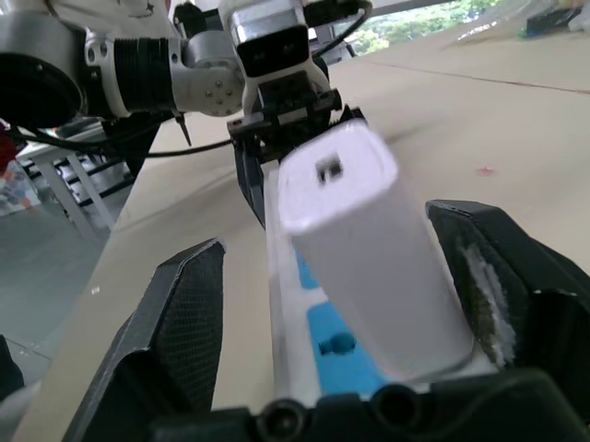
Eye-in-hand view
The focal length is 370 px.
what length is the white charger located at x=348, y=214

0.06 metres

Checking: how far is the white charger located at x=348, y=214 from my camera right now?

0.07 metres

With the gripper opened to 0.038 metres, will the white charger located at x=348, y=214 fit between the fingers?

Yes

